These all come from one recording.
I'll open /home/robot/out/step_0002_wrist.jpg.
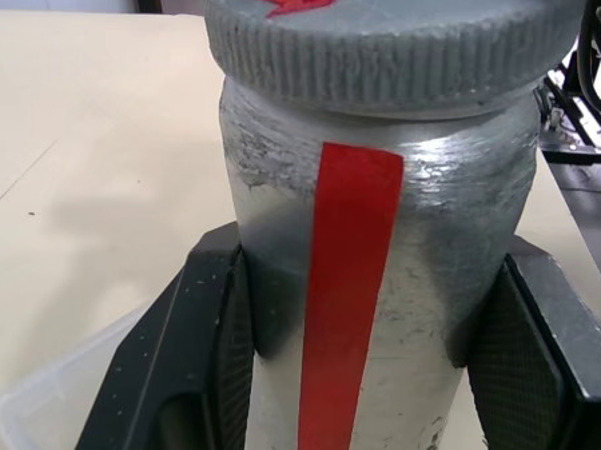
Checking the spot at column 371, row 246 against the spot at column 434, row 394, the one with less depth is the spot at column 371, row 246.
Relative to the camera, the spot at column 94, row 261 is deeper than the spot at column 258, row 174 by 11.1 inches.
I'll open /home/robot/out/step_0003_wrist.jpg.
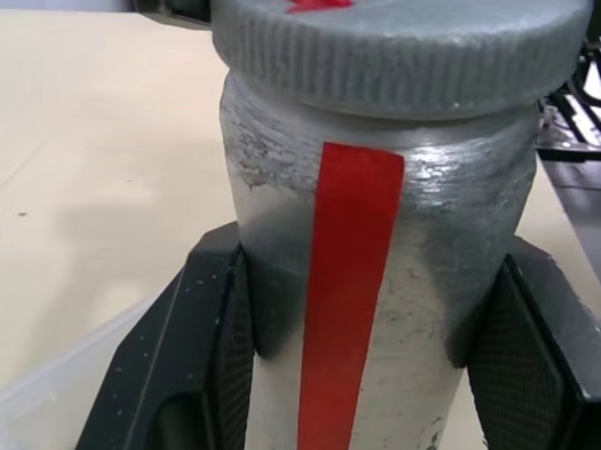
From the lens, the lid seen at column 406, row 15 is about 2.1 inches away.
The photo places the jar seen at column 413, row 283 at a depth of 2.6 inches.
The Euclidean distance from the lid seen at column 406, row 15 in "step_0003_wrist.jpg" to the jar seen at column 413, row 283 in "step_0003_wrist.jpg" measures 1.3 inches.
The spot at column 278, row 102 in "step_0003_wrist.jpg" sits 2.4 inches from the camera.
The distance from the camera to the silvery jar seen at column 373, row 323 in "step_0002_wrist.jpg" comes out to 2.8 inches.
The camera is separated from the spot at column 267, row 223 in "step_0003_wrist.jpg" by 2.7 inches.
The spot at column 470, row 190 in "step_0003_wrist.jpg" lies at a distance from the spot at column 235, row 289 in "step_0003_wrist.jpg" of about 1.4 inches.
